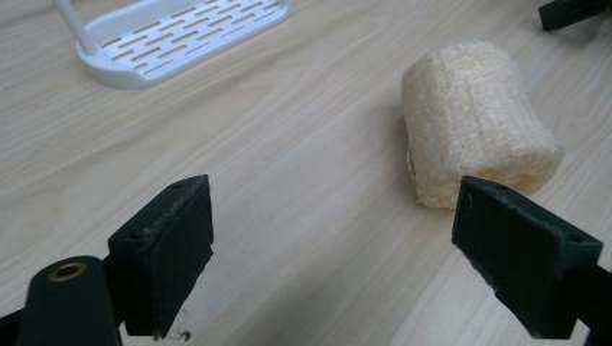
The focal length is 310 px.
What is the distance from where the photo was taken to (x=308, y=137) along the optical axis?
0.20 m

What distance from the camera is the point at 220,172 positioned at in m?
0.18

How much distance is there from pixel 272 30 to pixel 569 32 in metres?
0.27

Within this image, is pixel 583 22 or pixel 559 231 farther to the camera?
pixel 583 22

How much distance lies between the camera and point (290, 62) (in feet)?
0.76

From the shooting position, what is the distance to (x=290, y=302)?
0.478 ft

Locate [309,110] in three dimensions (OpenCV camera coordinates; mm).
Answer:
(2, -42, 208)

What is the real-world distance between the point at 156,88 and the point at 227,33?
0.07m

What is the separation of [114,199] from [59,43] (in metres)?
0.14

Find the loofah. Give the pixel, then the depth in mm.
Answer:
(477, 120), 138 mm

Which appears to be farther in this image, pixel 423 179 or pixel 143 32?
pixel 143 32

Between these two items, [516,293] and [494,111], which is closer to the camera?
[516,293]

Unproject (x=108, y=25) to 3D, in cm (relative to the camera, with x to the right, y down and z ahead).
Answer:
(-14.0, -10.6, 22.1)

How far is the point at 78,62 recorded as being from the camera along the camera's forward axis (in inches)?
8.48

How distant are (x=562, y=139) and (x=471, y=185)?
0.594ft

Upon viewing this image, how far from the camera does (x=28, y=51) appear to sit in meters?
0.22

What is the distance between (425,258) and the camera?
6.33 inches

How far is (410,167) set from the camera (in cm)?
17.6
